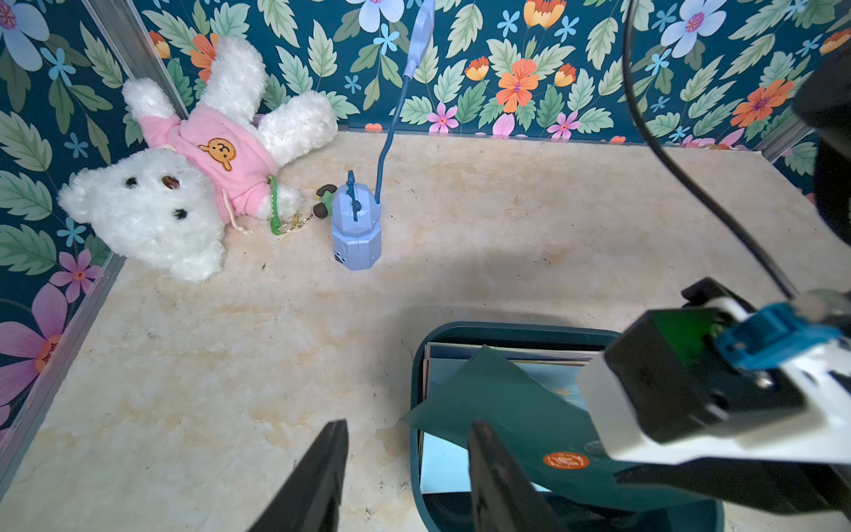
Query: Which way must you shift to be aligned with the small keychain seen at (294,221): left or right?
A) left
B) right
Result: A) left
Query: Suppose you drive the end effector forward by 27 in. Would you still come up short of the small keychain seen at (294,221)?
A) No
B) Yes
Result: A) No
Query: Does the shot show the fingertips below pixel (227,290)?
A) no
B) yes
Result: B) yes
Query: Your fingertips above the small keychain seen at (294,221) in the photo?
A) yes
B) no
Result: B) no
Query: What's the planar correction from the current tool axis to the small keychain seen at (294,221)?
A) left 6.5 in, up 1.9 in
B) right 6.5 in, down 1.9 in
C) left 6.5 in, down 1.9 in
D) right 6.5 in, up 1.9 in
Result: C) left 6.5 in, down 1.9 in
